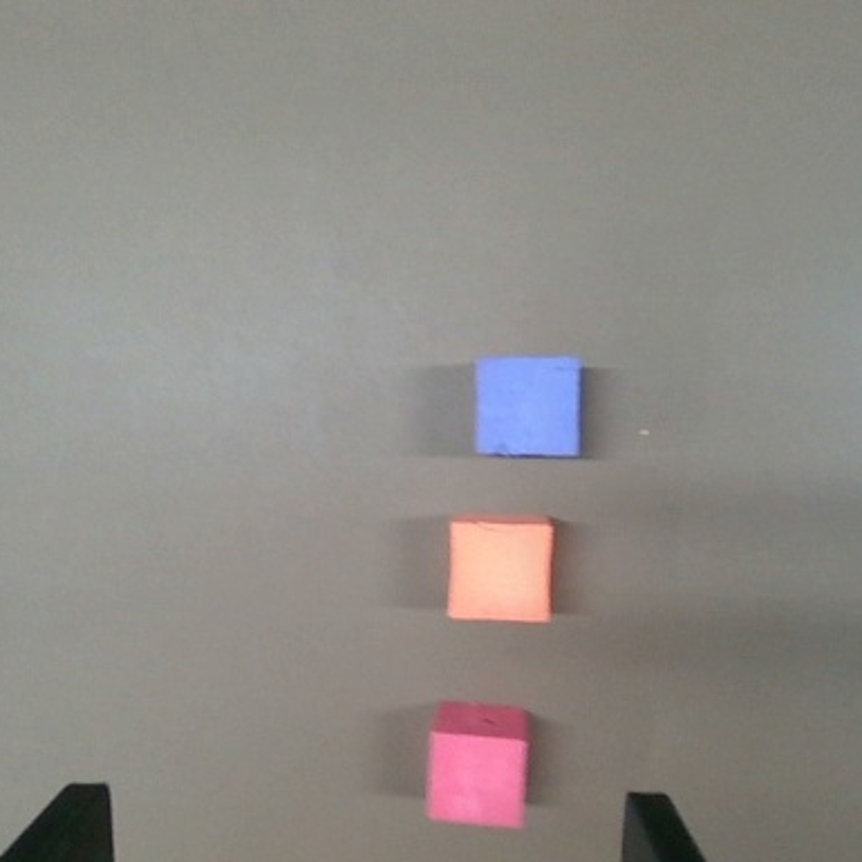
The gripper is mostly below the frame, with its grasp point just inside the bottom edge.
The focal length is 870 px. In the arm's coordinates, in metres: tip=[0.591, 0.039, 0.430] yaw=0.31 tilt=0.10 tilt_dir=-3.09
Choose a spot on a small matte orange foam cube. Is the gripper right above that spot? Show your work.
Small matte orange foam cube: pixel (498, 549)
Going straight down, the gripper lands at: (465, 571)
Offset right in the image ≈ 0.020 m
Offset up in the image ≈ 0.014 m
Image right, in the arm's axes = (cos(yaw), sin(yaw)) = (cos(0.31), sin(0.31)) = (0.952, 0.305)
Image up, in the arm's axes = (-sin(yaw), cos(yaw)) = (-0.305, 0.952)
Move = offset right * image right + offset up * image up = 0.020 * (0.952, 0.305) + 0.014 * (-0.305, 0.952) = (0.015, 0.019) m
New position = tip + move = (0.591, 0.039) + (0.015, 0.019) = (0.606, 0.058) m
Length of the move = sqrt(0.015^2 + 0.019^2) = 0.024 m
Lined up (within 0.02 m)? 0.024 >= 0.02, so no
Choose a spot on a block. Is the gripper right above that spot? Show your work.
Block: pixel (478, 739)
Going straight down, the gripper lands at: (465, 571)
Offset right in the image ≈ 0.007 m
Offset up in the image ≈ -0.107 m
Image right, in the arm's axes = (cos(yaw), sin(yaw)) = (cos(0.31), sin(0.31)) = (0.952, 0.305)
Image up, in the arm's axes = (-sin(yaw), cos(yaw)) = (-0.305, 0.952)
Move = offset right * image right + offset up * image up = 0.007 * (0.952, 0.305) + (-0.107) * (-0.305, 0.952) = (0.039, -0.100) m
New position = tip + move = (0.591, 0.039) + (0.039, -0.100) = (0.630, -0.061) m
Length of the move = sqrt(0.039^2 + (-0.100)^2) = 0.107 m
Lined up (within 0.02 m)? 0.107 >= 0.02, so no
